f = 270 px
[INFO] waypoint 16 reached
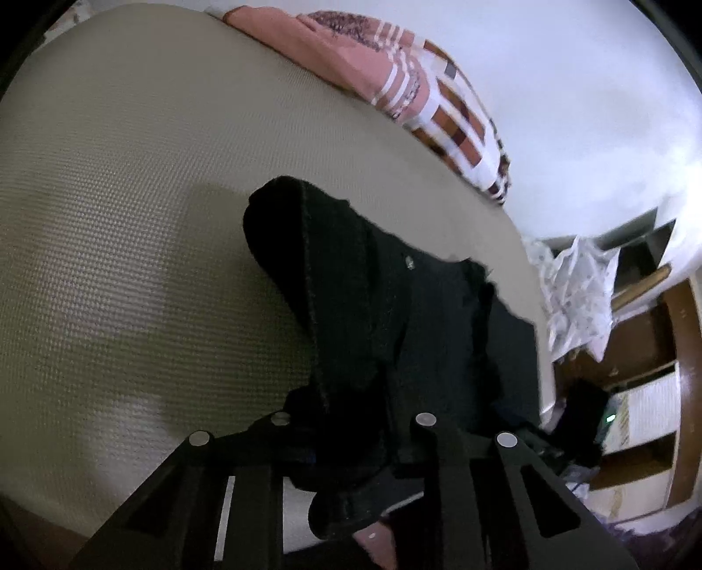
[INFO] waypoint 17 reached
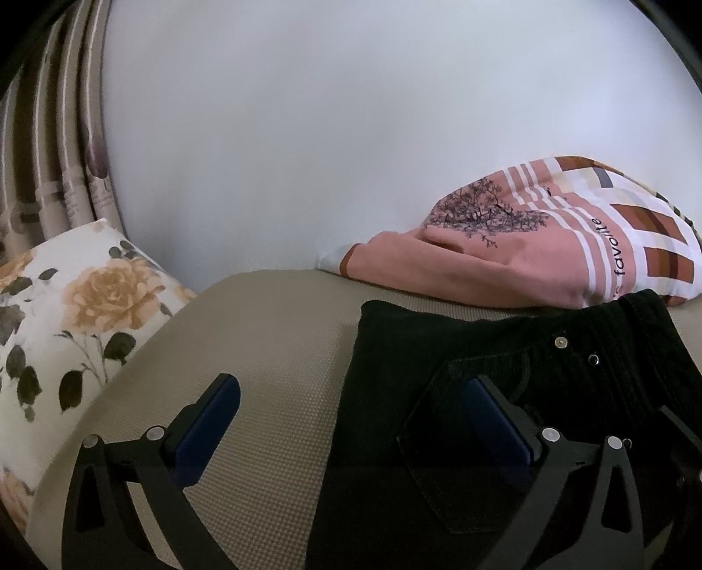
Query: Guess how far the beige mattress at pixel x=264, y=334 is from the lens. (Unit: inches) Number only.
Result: 10.7
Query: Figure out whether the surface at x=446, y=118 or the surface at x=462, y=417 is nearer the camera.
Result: surface at x=462, y=417
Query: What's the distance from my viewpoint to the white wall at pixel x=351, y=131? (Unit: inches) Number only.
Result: 14.6
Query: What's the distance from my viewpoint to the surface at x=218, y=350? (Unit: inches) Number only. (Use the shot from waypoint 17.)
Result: 10.0
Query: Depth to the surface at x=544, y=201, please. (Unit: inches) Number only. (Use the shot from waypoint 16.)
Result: 31.7
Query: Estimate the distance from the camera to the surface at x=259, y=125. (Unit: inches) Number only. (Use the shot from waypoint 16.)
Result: 7.8
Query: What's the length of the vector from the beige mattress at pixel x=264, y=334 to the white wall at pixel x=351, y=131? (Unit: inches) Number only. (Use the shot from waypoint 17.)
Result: 13.0
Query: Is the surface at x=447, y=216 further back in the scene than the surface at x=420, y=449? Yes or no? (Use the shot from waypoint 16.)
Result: yes
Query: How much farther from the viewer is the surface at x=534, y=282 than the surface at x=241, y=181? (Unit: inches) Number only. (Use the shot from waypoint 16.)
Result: 20.5
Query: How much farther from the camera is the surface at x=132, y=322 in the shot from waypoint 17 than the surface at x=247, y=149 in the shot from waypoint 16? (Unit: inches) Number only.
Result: 3.7
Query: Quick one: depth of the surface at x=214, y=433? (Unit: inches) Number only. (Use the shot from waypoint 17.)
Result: 3.2
